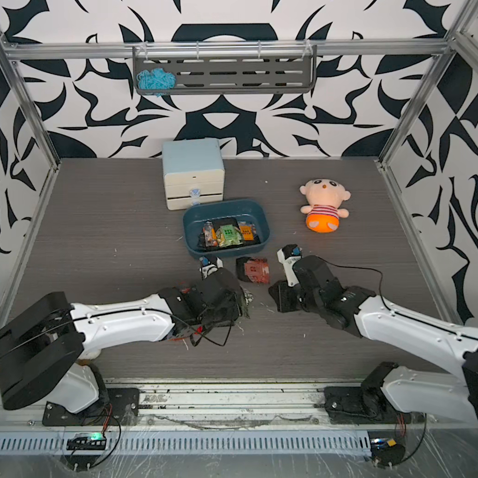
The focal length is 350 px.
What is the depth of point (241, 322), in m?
0.874
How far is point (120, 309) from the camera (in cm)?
53.0
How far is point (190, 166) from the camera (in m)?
0.988
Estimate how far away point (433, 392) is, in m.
0.541
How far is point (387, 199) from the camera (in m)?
1.132
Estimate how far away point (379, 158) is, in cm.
126.2
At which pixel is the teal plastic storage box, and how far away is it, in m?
(237, 208), 1.061 m
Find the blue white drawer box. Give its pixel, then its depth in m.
(194, 168), 0.985 m
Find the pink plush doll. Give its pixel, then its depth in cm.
(324, 197), 102.6 cm
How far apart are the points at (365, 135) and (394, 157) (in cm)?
13.9
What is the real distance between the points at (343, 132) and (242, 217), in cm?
46.7
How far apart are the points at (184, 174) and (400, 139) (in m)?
0.742
